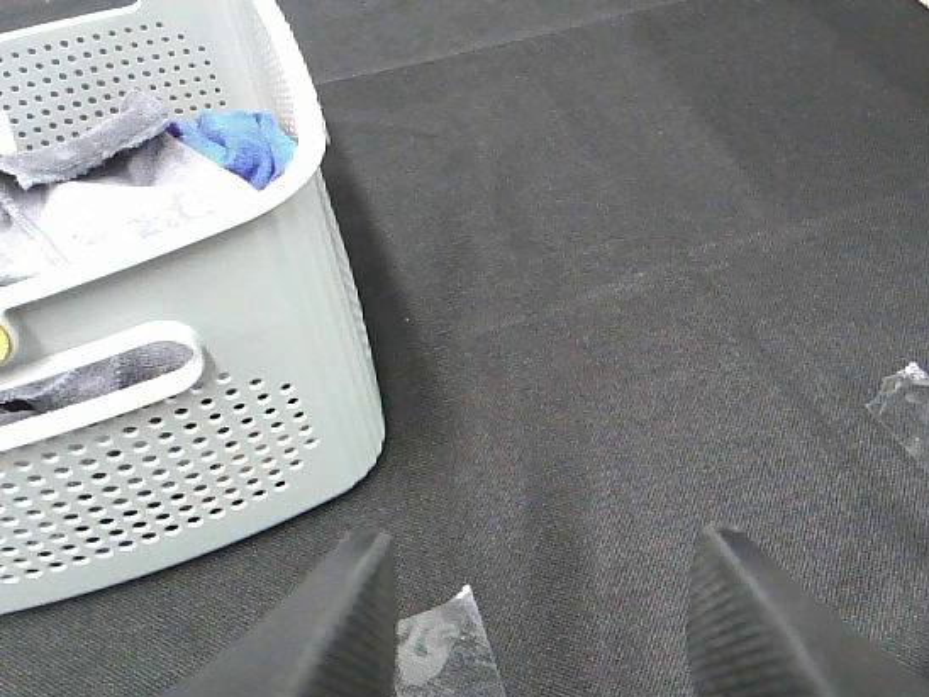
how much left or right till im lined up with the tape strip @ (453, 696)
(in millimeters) 35 millimeters to the left.
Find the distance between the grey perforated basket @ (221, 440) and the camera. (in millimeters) Approximately 367 millimeters.
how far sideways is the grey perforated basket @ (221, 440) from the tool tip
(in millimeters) 136 millimeters to the left.
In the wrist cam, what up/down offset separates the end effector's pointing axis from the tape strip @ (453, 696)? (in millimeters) 195 millimeters down.
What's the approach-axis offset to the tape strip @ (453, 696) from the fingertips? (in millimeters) Approximately 197 millimeters.
